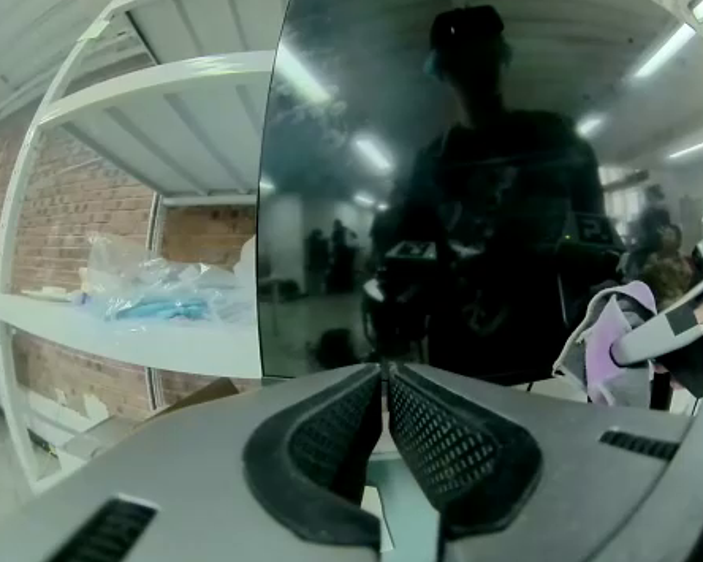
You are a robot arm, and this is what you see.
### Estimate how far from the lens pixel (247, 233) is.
933 millimeters

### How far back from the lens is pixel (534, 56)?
150 millimeters

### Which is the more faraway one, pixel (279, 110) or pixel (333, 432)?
Pixel (279, 110)

